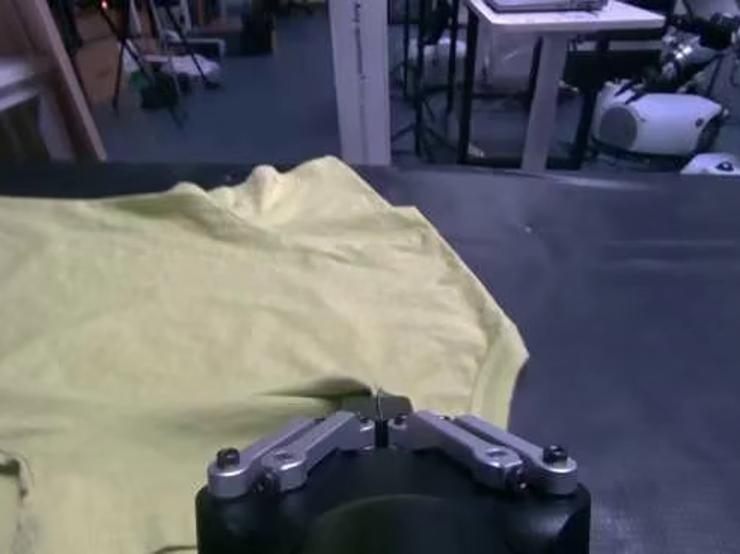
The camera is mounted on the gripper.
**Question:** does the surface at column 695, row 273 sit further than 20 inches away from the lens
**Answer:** no

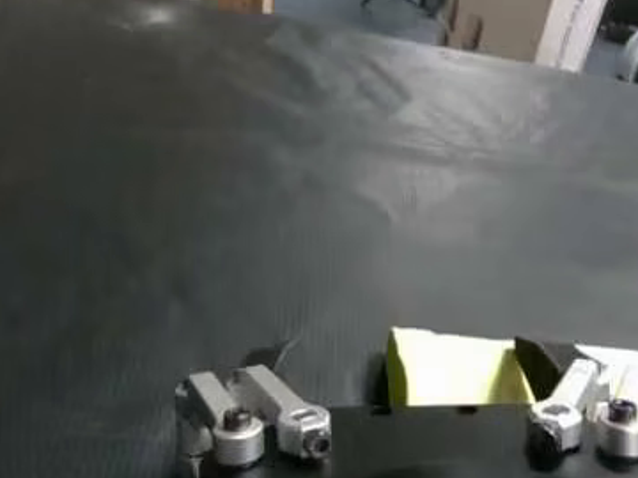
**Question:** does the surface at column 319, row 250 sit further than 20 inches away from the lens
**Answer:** no

